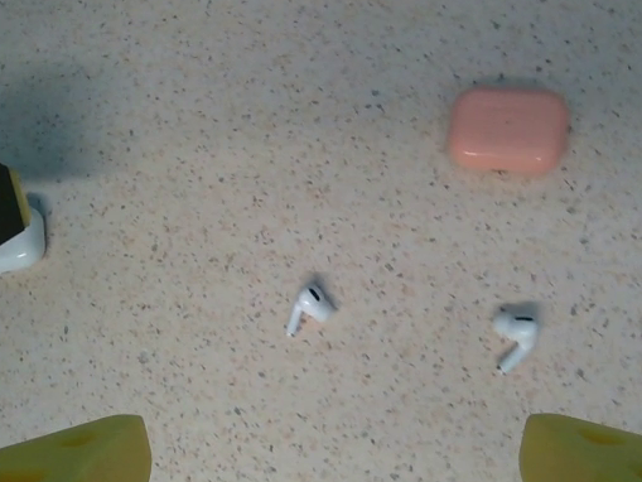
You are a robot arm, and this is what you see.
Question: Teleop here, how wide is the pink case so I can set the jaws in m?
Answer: About 0.058 m.

